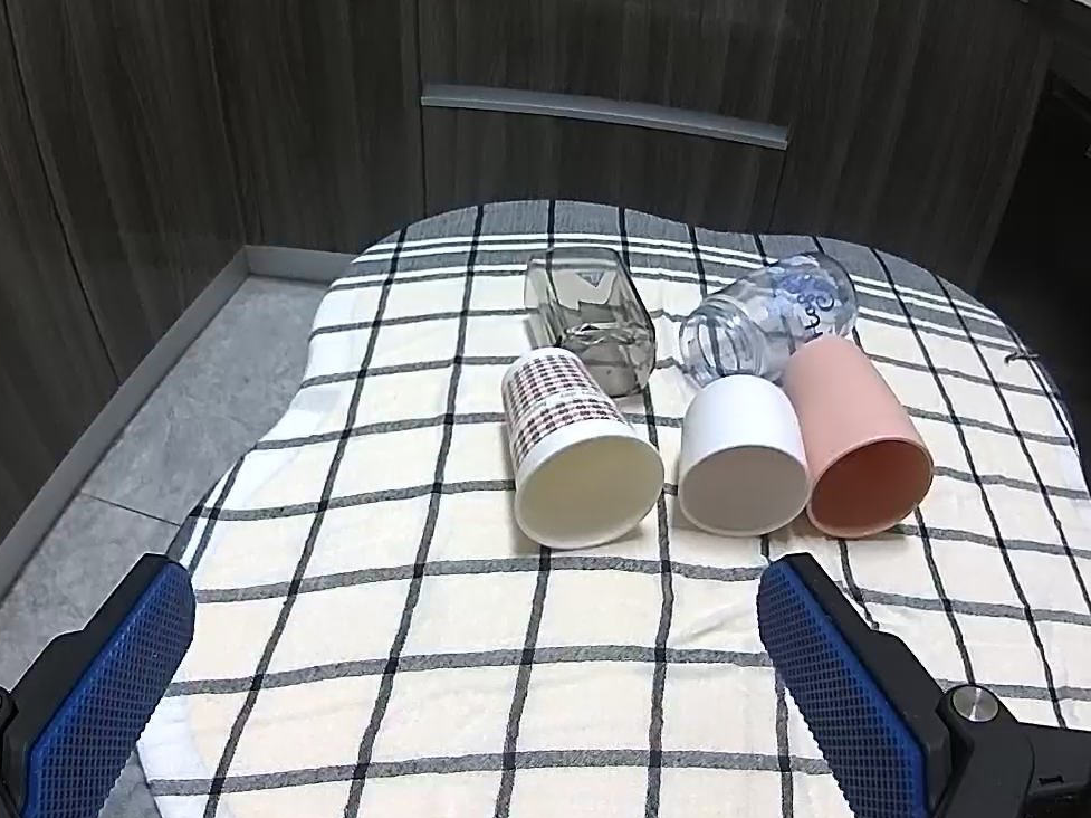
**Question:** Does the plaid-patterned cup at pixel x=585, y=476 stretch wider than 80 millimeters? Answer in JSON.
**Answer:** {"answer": false}

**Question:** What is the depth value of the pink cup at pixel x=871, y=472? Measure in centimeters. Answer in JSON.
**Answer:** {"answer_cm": 33.3}

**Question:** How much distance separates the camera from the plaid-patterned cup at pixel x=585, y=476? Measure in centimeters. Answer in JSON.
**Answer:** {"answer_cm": 31.0}

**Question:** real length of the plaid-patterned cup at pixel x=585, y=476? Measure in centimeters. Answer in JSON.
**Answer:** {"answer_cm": 9.9}

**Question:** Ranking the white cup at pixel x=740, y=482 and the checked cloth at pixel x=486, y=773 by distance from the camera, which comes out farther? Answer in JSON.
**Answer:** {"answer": "white cup"}

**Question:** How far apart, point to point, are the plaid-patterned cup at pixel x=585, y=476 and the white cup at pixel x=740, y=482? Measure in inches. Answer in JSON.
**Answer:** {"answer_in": 3.1}

